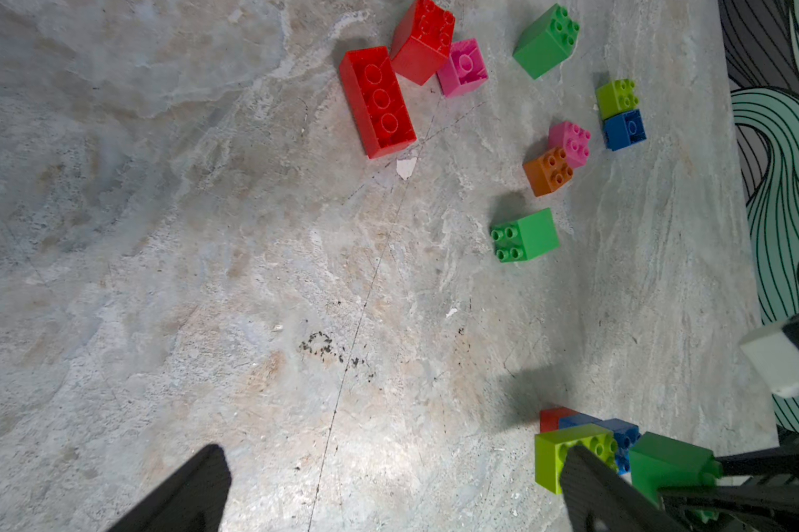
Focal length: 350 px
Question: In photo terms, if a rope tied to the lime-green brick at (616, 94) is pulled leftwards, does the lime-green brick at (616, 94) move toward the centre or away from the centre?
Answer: toward the centre

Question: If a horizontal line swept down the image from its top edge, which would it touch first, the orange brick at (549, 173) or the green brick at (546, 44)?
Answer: the green brick

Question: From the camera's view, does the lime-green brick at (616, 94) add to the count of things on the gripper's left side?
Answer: no

